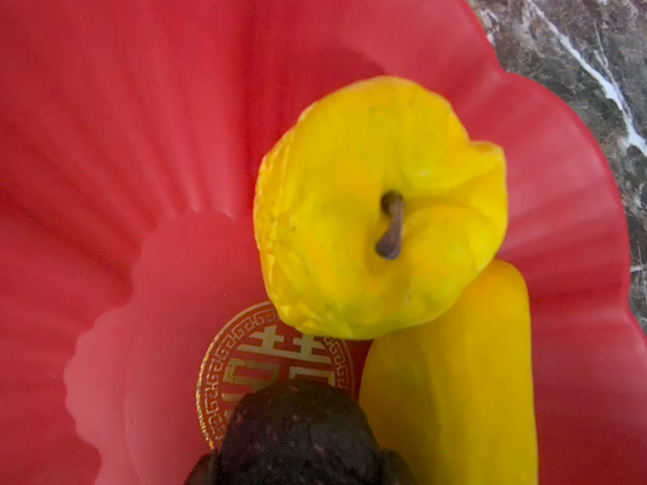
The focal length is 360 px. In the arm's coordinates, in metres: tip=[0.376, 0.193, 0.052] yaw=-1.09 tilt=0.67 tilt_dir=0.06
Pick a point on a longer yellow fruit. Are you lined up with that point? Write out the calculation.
Longer yellow fruit: pixel (446, 394)
Spot straight below the gripper: (291, 470)
Offset right in the picture: about 0.041 m
Offset up in the picture: about 0.018 m
Picture right, in the arm's axes = (cos(yaw), sin(yaw)) = (cos(-1.09), sin(-1.09)) = (0.462, -0.887)
Picture up, in the arm's axes = (-sin(yaw), cos(yaw)) = (0.887, 0.462)
Move = offset right * picture right + offset up * picture up = 0.041 * (0.462, -0.887) + 0.018 * (0.887, 0.462) = (0.035, -0.028) m
Goal = tip + move = (0.376, 0.193) + (0.035, -0.028) = (0.411, 0.165) m
Distance to move = sqrt(0.035^2 + (-0.028)^2) = 0.045 m
Lined up (within 0.02 m)? 0.045 >= 0.02, so no
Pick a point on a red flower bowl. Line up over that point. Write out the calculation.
Red flower bowl: pixel (55, 92)
Spot straight below the gripper: (291, 470)
Offset right in the picture: about -0.060 m
Offset up in the picture: about 0.088 m
Picture right, in the arm's axes = (cos(yaw), sin(yaw)) = (cos(-1.09), sin(-1.09)) = (0.462, -0.887)
Picture up, in the arm's axes = (-sin(yaw), cos(yaw)) = (0.887, 0.462)
Move = offset right * picture right + offset up * picture up = -0.060 * (0.462, -0.887) + 0.088 * (0.887, 0.462) = (0.050, 0.094) m
Goal = tip + move = (0.376, 0.193) + (0.050, 0.094) = (0.426, 0.287) m
Distance to move = sqrt(0.050^2 + 0.094^2) = 0.106 m
Lined up before the move (within 0.02 m)? 0.106 >= 0.02, so no
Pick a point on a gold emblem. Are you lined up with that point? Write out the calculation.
Gold emblem: pixel (257, 354)
Spot straight below the gripper: (291, 470)
Offset right in the picture: about -0.001 m
Offset up in the picture: about 0.026 m
Picture right, in the arm's axes = (cos(yaw), sin(yaw)) = (cos(-1.09), sin(-1.09)) = (0.462, -0.887)
Picture up, in the arm's axes = (-sin(yaw), cos(yaw)) = (0.887, 0.462)
Move = offset right * picture right + offset up * picture up = -0.001 * (0.462, -0.887) + 0.026 * (0.887, 0.462) = (0.023, 0.013) m
Goal = tip + move = (0.376, 0.193) + (0.023, 0.013) = (0.399, 0.206) m
Distance to move = sqrt(0.023^2 + 0.013^2) = 0.026 m
Lined up (within 0.02 m)? 0.026 >= 0.02, so no
